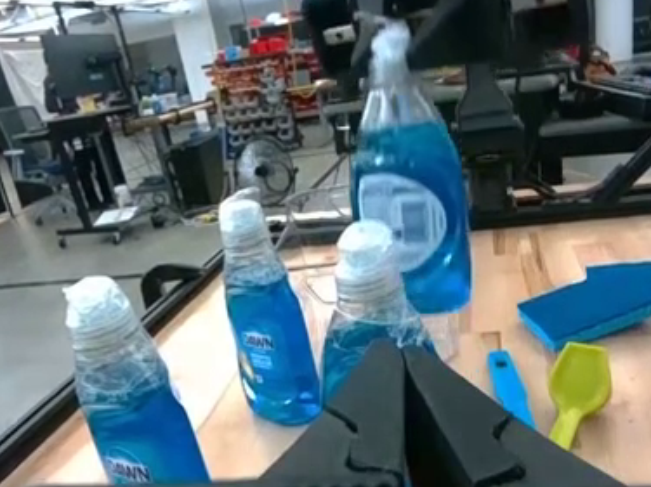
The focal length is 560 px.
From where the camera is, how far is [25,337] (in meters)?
2.81

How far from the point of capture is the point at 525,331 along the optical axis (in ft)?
1.50

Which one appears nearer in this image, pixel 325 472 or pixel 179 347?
pixel 325 472

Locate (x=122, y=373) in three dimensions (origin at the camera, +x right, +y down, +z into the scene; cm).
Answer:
(-8.7, 5.6, 24.4)

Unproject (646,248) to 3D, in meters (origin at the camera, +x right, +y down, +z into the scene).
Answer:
(0.329, 0.005, 0.555)

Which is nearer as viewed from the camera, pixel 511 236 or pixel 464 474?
pixel 464 474

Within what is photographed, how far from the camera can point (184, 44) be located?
488.3 cm

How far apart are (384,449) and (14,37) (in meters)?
5.76

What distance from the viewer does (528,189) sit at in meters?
0.75

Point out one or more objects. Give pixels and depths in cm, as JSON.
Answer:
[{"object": "table", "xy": [226, 449], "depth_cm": 38.1}]

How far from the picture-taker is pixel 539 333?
17.12 inches

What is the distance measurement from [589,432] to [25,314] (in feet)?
10.80

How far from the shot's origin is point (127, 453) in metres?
0.25

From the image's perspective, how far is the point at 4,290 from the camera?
139.01 inches

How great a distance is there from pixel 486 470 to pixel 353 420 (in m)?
0.02

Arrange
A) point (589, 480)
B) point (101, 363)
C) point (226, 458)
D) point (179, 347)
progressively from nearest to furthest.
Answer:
1. point (589, 480)
2. point (101, 363)
3. point (226, 458)
4. point (179, 347)

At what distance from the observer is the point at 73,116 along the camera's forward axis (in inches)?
155.05

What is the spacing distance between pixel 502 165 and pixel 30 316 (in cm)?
299.3
